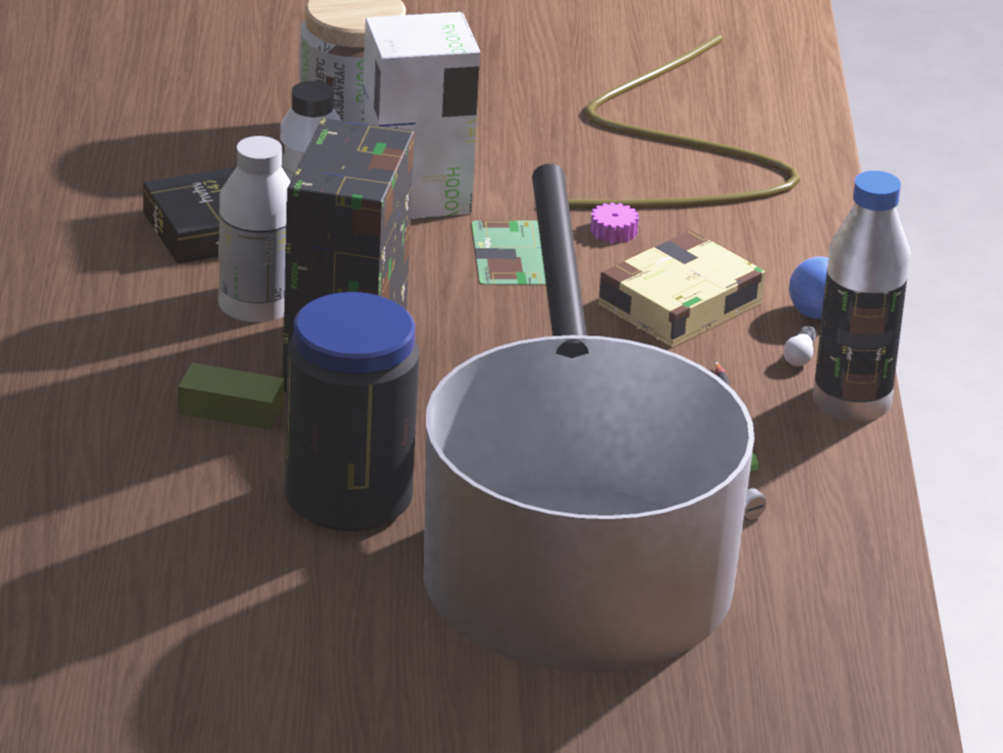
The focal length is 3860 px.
Judging by eye, the card @ column 508, row 252 is two hundred seventy-three centimetres from the camera.
Judging by eye, the surface at column 741, row 518 is two hundred thirty-five centimetres from the camera.
Judging by eye, the bottle @ column 863, row 304 is two hundred fifty-two centimetres from the camera.
Judging by eye, the block @ column 231, row 396 is two hundred fifty-two centimetres from the camera.
Judging by eye, the box @ column 681, row 288 is two hundred sixty-five centimetres from the camera.
Judging by eye, the surface at column 466, row 456 is two hundred forty-three centimetres from the camera.
